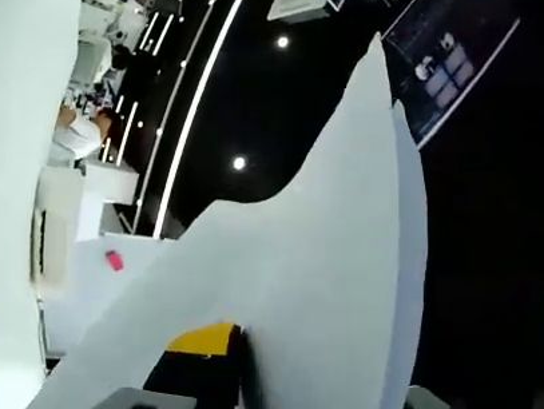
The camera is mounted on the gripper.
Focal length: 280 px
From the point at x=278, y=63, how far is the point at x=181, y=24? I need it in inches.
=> About 167.9 inches apart.
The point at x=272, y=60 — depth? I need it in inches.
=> About 128.7 inches from the camera.
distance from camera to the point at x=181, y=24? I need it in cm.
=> Approximately 561.6 centimetres.
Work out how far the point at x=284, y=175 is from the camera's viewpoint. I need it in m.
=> About 2.952 metres.
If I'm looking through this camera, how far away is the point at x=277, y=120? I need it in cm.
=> Close to 310.4 centimetres.
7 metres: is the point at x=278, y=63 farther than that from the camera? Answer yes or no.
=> no
